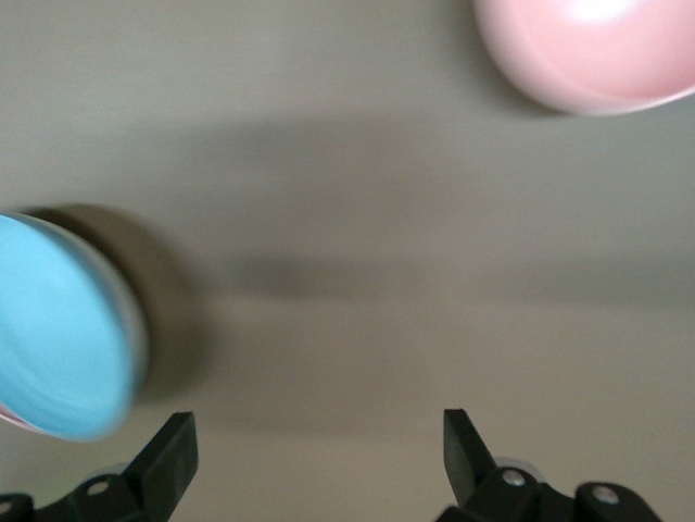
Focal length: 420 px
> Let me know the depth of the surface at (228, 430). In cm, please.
Looks like 39.4 cm.
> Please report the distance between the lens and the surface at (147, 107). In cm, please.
30.3 cm, roughly.
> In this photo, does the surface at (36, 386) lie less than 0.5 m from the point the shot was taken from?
Yes
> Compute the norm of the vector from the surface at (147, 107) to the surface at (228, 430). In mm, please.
It's about 287 mm.
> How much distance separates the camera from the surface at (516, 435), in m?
0.338 m, roughly.
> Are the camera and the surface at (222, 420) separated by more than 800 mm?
No
